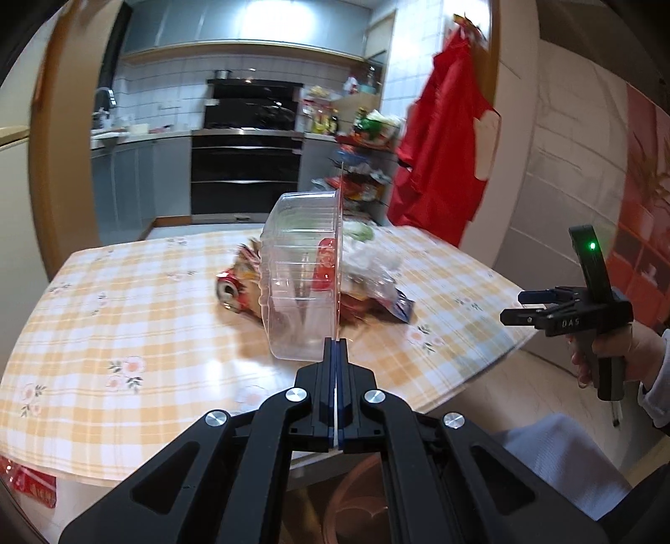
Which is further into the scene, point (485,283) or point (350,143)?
point (350,143)
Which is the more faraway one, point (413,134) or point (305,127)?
point (305,127)
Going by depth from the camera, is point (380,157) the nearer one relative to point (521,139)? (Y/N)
N
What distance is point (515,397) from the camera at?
83.9 cm
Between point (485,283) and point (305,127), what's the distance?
214.4 cm
